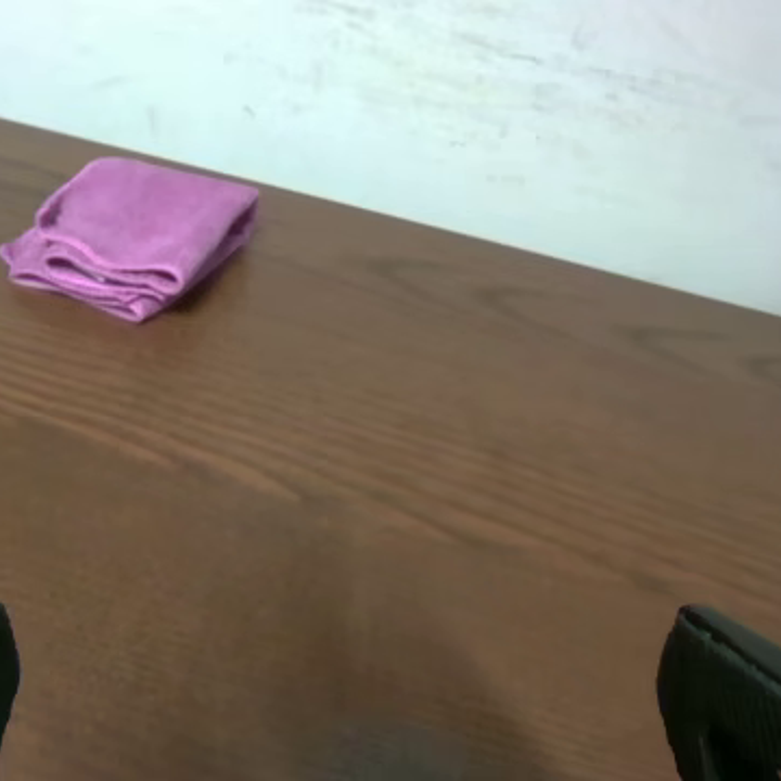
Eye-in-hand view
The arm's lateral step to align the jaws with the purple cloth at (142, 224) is 12.0 cm to the left.
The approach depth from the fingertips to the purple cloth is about 37.3 cm.
